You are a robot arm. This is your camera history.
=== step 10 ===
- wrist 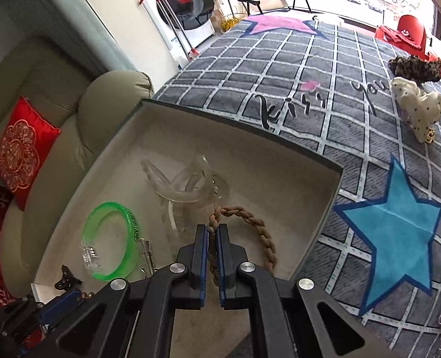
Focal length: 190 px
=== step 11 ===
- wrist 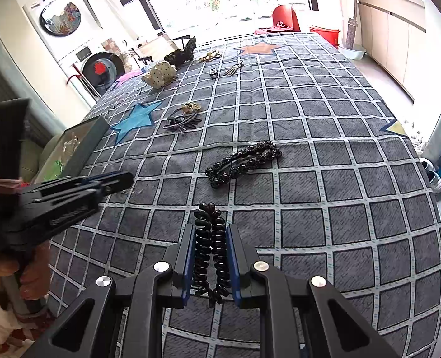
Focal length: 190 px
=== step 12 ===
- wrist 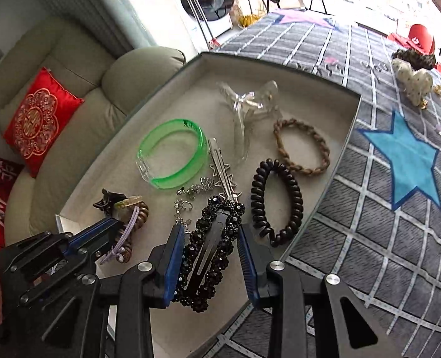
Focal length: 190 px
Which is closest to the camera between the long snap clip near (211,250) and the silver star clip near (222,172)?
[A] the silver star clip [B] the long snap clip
B
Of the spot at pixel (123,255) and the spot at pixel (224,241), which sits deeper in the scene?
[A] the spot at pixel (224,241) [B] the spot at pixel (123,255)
B
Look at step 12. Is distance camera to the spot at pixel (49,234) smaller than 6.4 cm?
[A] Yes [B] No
B
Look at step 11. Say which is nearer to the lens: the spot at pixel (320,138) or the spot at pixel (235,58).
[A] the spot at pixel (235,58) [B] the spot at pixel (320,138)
B
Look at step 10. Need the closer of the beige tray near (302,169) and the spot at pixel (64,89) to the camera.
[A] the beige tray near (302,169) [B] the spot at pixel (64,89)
A
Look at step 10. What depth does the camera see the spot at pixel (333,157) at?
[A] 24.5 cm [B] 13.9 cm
B
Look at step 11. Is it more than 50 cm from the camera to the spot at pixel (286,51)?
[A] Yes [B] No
B
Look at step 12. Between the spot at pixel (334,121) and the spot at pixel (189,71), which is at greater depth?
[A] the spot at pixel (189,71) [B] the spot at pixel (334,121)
A
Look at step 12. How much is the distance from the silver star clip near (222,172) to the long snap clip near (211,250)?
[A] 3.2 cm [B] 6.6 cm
B
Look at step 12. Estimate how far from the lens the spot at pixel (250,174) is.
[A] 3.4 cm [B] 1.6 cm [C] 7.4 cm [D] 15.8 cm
D
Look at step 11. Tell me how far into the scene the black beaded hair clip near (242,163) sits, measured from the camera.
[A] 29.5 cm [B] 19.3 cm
B
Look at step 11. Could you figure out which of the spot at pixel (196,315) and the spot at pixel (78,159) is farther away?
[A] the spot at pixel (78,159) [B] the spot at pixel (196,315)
A
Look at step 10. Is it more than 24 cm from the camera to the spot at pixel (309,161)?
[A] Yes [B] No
B
